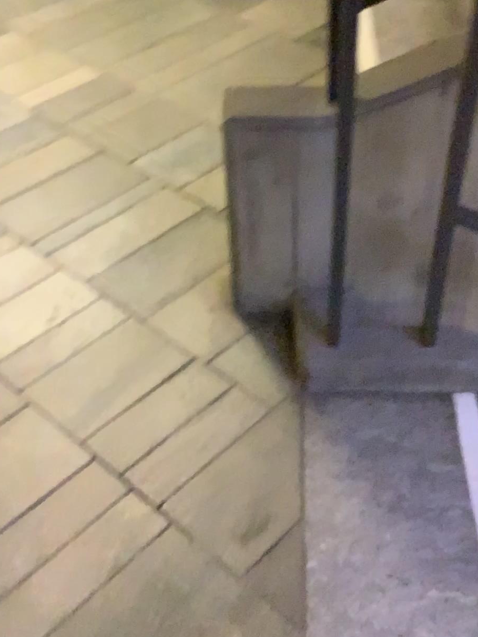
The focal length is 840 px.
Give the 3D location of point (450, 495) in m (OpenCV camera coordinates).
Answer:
(0.38, 0.32, 1.54)

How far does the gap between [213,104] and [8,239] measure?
2.65 ft

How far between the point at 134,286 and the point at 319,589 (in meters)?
0.87

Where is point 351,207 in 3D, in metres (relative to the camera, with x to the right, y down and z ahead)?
(0.23, -0.22, 1.69)

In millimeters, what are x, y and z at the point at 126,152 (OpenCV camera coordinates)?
(-325, -480, 2431)

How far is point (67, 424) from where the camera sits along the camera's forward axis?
5.58 ft

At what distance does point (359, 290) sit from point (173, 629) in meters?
0.80

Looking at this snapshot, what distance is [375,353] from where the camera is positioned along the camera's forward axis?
1719mm

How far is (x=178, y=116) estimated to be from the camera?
2570 mm

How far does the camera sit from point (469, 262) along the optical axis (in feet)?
5.86

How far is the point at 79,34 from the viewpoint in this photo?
304 centimetres

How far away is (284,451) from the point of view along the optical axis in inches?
64.2

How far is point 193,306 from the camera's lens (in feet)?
6.35

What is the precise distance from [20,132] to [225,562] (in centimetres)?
158

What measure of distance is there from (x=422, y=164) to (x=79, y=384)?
828 millimetres

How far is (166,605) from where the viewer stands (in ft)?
4.62

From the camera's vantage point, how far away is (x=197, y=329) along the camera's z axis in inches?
74.0
